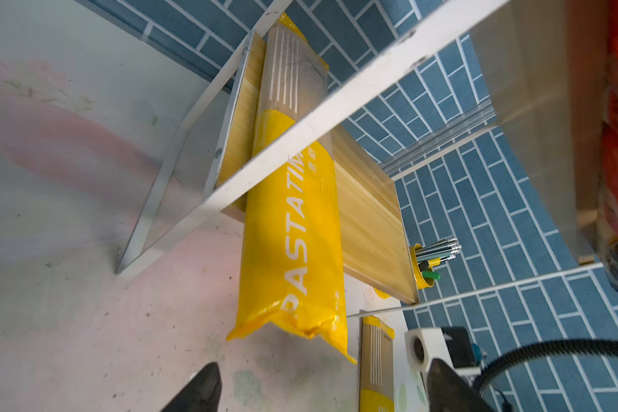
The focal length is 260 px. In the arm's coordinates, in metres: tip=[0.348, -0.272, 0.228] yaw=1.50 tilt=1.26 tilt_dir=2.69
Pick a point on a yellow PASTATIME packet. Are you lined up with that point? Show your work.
Yellow PASTATIME packet: at (295, 227)
Spot straight below the gripper: (115, 401)
Error right in the image ≈ 0.011 m
Error up in the image ≈ 0.078 m
Image right, in the arm's axes = (cos(yaw), sin(yaw)) = (cos(1.50), sin(1.50)) = (0.071, 0.997)
Image up, in the arm's axes = (-sin(yaw), cos(yaw)) = (-0.997, 0.071)
Move = error right · image right + error up · image up = 0.011 · (0.071, 0.997) + 0.078 · (-0.997, 0.071) = (-0.077, 0.017) m
Goal = tip + move = (0.348, -0.272) + (-0.077, 0.017) = (0.271, -0.255) m
Length of the move = √((-0.077)² + 0.017²) = 0.079 m
Lined up (within 0.02 m)? 0.079 ≥ 0.02, so no
